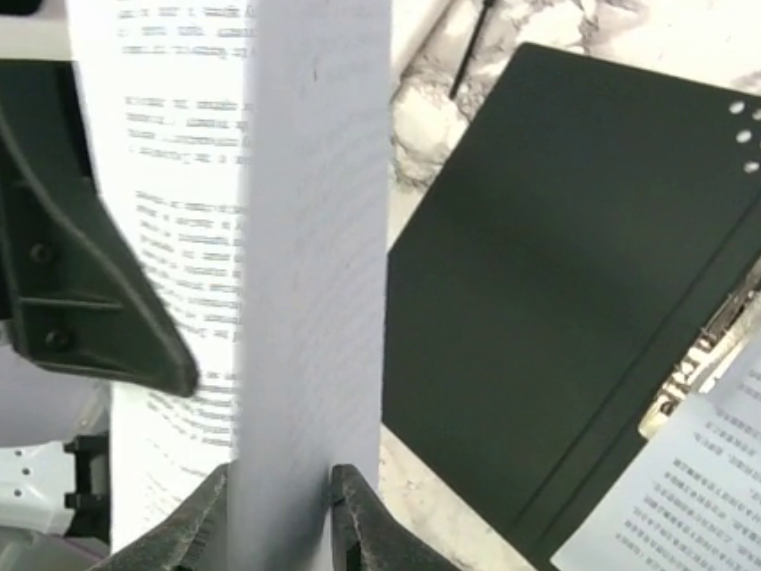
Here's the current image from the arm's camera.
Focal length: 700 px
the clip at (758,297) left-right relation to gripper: right
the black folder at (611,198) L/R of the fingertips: right
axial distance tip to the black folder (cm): 31.1
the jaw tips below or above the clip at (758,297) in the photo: below
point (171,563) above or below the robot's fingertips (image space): below
